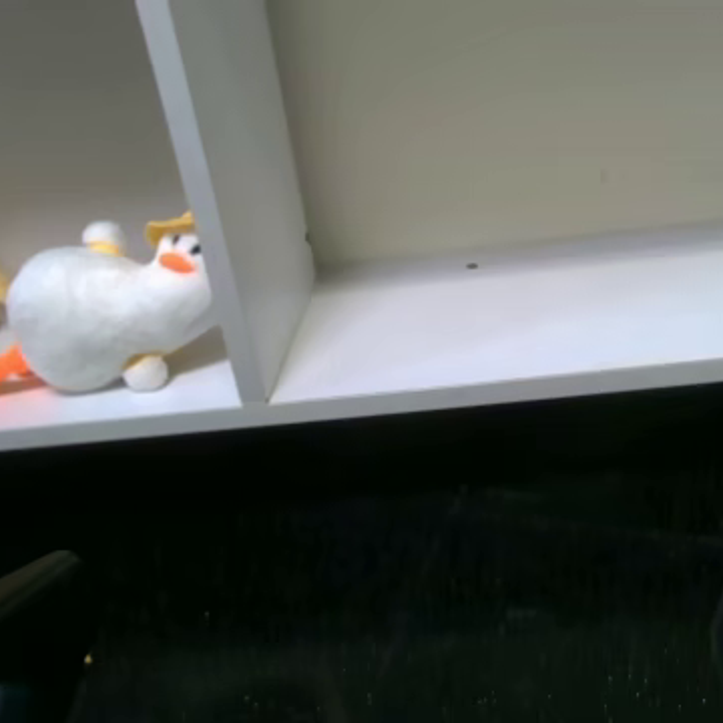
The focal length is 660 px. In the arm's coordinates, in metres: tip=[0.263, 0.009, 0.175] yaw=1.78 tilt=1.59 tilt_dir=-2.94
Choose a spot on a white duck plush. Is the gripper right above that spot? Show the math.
White duck plush: pixel (107, 312)
Where the gripper would land: below the image
Error right in the image ≈ -0.159 m
Error up in the image ≈ 0.228 m
Image right, in the arm's axes = (cos(yaw), sin(yaw)) = (cos(1.78), sin(1.78)) = (-0.208, 0.978)
Image up, in the arm's axes = (-sin(yaw), cos(yaw)) = (-0.978, -0.208)
Move = error right × image right + error up × image up = -0.159 × (-0.208, 0.978) + 0.228 × (-0.978, -0.208) = (-0.190, -0.203) m
New position = tip + move = (0.263, 0.009) + (-0.190, -0.203) = (0.073, -0.194) m
Distance to move = √((-0.190)² + (-0.203)²) = 0.278 m
Lined up (within 0.02 m)? 0.278 ≥ 0.02, so no
